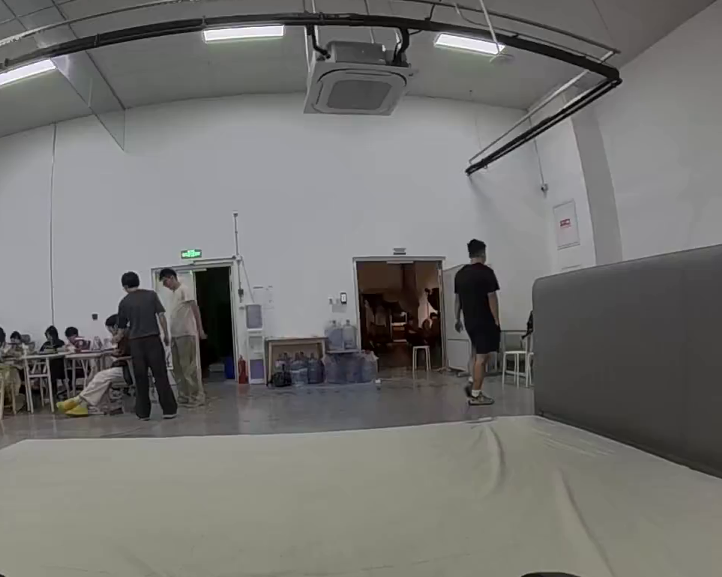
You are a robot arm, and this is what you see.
what depth is the surface at (x=421, y=144) at
[centimeters] Tell me briefly.
Answer: The surface at (x=421, y=144) sits 797cm from the camera.
Depth estimate for the surface at (x=34, y=238), please. [centimeters] Answer in a sentence.
Answer: The distance between the lens and the surface at (x=34, y=238) is 616cm.
From the camera, how far is the surface at (x=333, y=349)? [centimeters] Tell me briefly.
Answer: From the lens, the surface at (x=333, y=349) is about 678cm away.
Tell which is farther away: the surface at (x=367, y=385) or the surface at (x=346, y=151). Answer in a sentence.
Answer: In this photo, of the surface at (x=367, y=385) and the surface at (x=346, y=151), the more distant one is the surface at (x=346, y=151).
What distance is there between the surface at (x=367, y=385) and the surface at (x=84, y=297)? [centimeters] Answer in a sentence.
Answer: The surface at (x=84, y=297) lies at a distance from the surface at (x=367, y=385) of about 504cm.
The surface at (x=127, y=1) and the surface at (x=84, y=297): which one is nearer to the camera? Answer in a sentence.
Answer: Comparing the surface at (x=127, y=1) and the surface at (x=84, y=297), the smaller distance from the camera belongs to the surface at (x=127, y=1).
